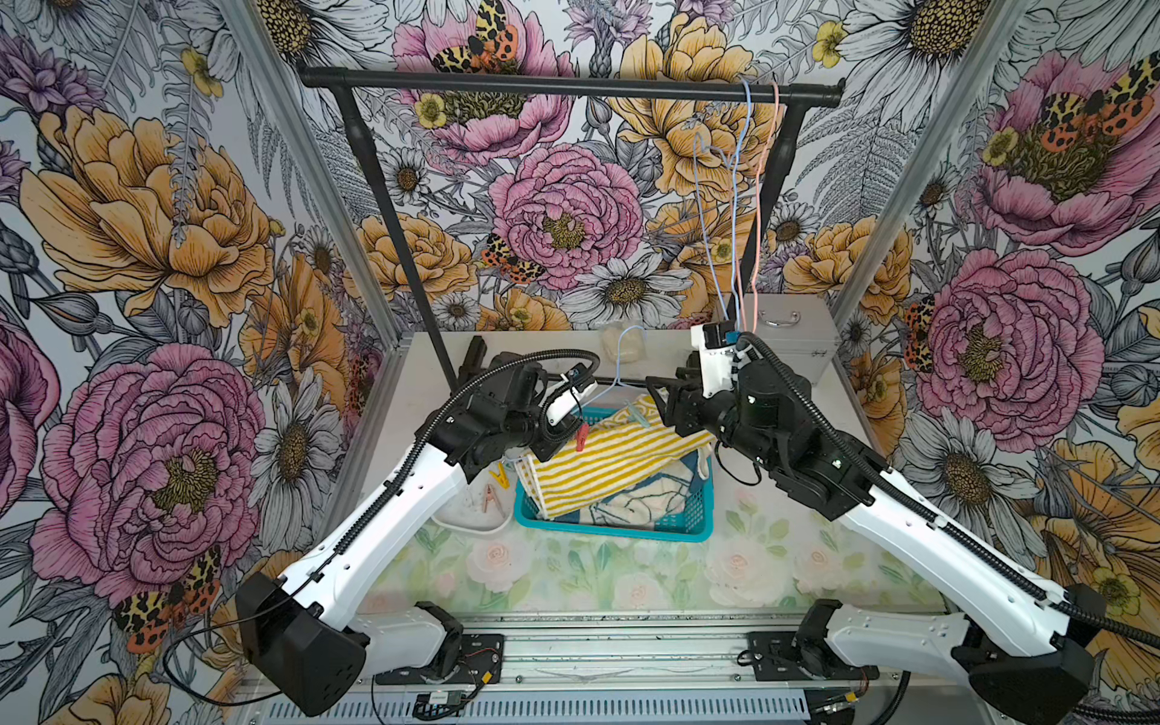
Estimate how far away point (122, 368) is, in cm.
55.1
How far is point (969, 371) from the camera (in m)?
0.817
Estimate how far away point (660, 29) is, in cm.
76.4
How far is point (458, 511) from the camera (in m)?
0.923
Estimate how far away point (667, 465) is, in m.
0.855
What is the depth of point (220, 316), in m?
0.695
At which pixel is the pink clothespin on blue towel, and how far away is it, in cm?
(490, 493), 93.3 cm
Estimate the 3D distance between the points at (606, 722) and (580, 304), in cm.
87.6
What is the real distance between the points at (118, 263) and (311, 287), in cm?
37.9
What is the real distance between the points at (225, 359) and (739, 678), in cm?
94.9
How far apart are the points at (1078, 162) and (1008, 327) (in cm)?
24.3
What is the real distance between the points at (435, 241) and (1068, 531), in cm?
123.9
